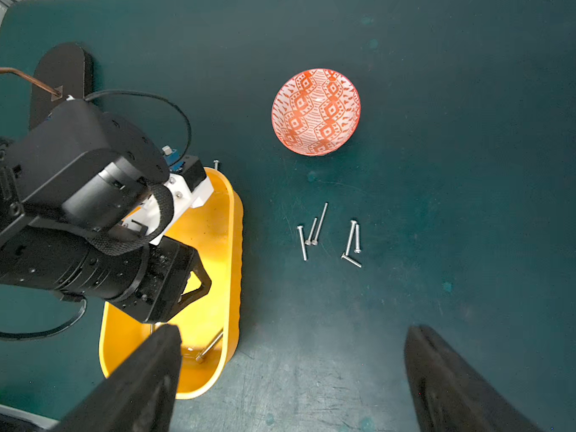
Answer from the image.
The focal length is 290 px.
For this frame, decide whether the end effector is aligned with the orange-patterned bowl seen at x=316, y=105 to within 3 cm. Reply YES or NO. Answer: NO
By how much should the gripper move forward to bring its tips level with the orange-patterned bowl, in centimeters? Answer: approx. 36.2 cm
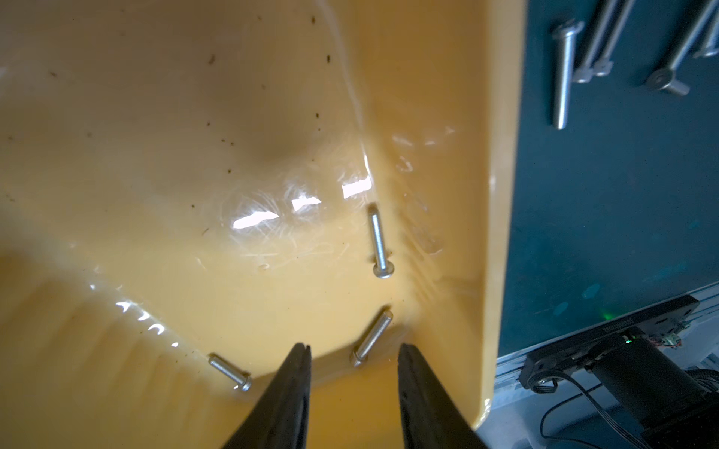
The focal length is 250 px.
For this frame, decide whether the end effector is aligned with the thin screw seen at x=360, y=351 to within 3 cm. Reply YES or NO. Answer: NO
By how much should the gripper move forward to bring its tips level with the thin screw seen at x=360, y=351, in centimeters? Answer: approx. 5.8 cm
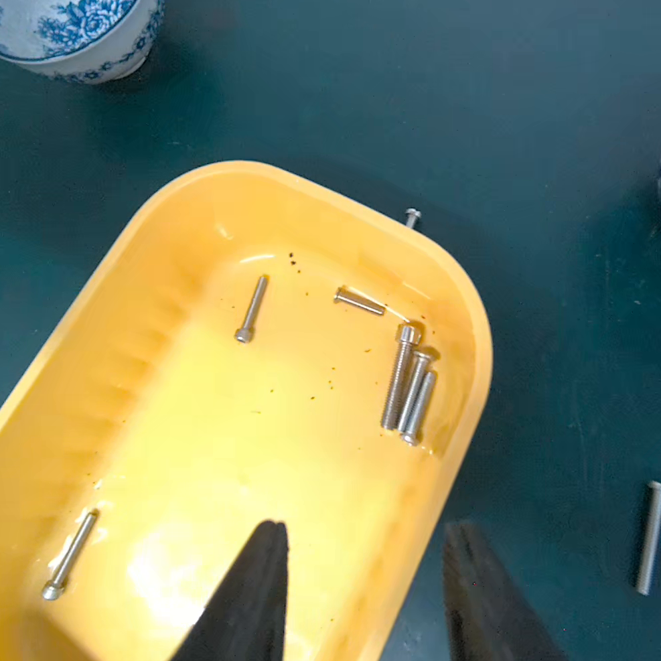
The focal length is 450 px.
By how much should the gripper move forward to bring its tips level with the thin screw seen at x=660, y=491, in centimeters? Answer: approx. 8.4 cm
